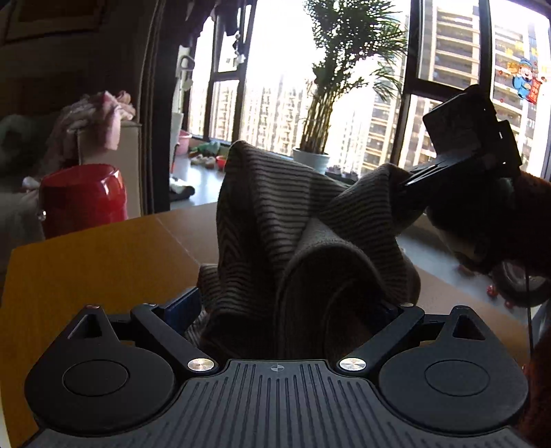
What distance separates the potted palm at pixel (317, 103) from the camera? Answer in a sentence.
The potted palm at pixel (317, 103) appears at a camera distance of 194.8 centimeters.
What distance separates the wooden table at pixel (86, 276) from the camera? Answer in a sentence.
The wooden table at pixel (86, 276) appears at a camera distance of 24.1 centimeters.
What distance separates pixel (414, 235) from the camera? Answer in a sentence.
Pixel (414, 235) appears at a camera distance of 185.0 centimeters.
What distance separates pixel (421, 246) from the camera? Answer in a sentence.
Pixel (421, 246) appears at a camera distance of 175.4 centimeters.
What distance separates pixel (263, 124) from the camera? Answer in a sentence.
Pixel (263, 124) appears at a camera distance of 282.9 centimeters.
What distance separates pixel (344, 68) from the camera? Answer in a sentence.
Pixel (344, 68) appears at a camera distance of 175.0 centimeters.
